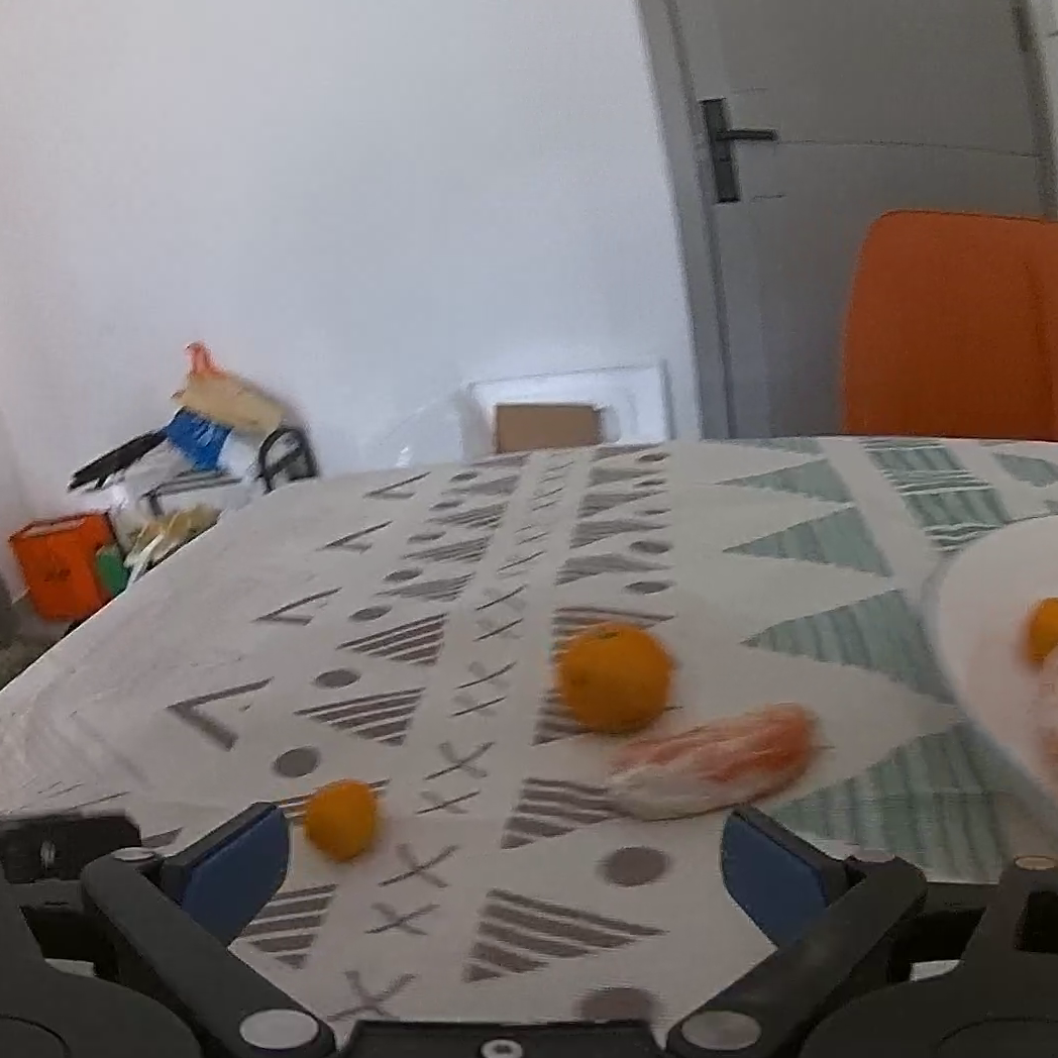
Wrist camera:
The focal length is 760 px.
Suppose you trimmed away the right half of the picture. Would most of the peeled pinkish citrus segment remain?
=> No
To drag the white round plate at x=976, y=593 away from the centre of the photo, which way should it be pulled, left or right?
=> Right
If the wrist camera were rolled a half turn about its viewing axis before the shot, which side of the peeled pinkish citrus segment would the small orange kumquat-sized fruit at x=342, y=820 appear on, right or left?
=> Right
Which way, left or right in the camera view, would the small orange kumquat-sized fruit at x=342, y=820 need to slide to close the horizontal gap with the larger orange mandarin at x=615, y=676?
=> Right
